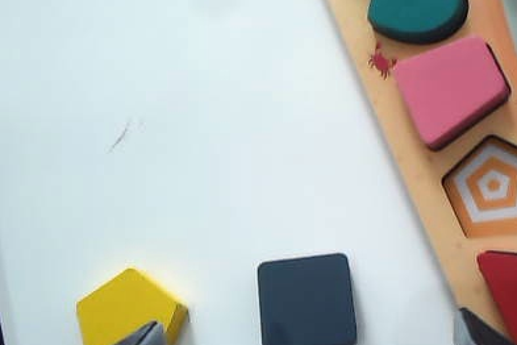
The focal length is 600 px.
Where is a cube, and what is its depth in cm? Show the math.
Location: (307, 303)
Opposite edges: (260, 310), (354, 299)
Size in the image = sqrt((354 - 260)^2 + (310 - 299)^2) = 95 px
Real size: about 3.2 cm
Depth = focal length * real size / size in the image = 600 * 3.2 / 95 = 20.2 cm
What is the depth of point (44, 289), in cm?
22.4
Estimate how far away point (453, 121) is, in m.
0.204
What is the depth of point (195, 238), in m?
0.223
